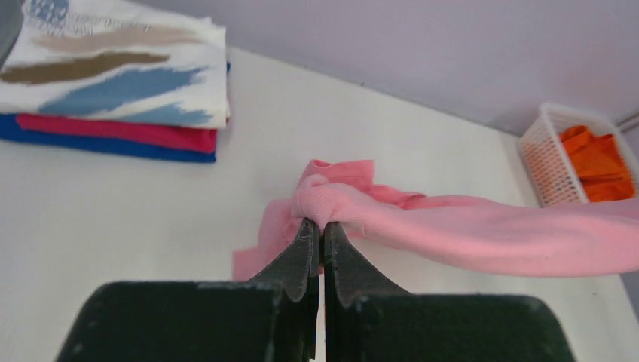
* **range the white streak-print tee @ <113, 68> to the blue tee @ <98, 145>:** 97 mm.
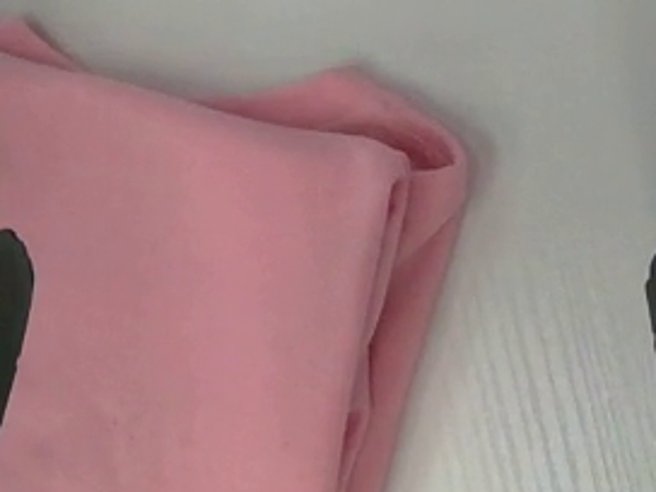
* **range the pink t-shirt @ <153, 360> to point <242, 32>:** 101 mm.
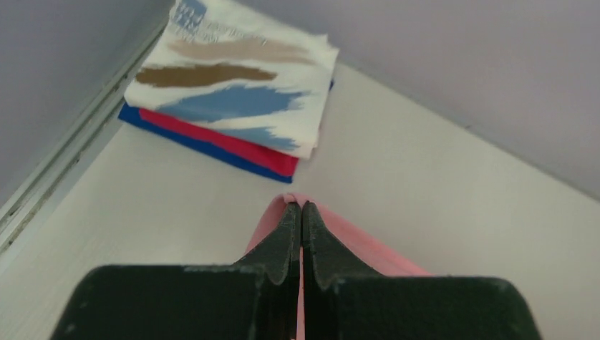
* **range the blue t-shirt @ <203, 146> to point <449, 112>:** 424 mm.
